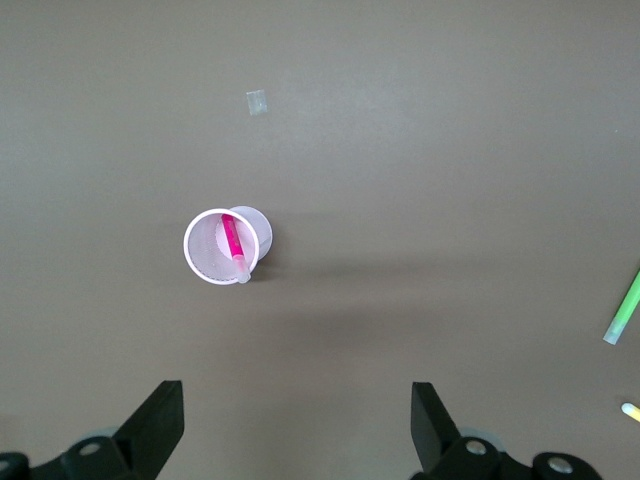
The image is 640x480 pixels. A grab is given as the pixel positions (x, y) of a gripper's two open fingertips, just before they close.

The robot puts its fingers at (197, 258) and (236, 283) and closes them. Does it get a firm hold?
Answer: No

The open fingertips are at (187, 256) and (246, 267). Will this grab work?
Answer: No

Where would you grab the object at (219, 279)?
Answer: [[220, 235], [242, 289]]

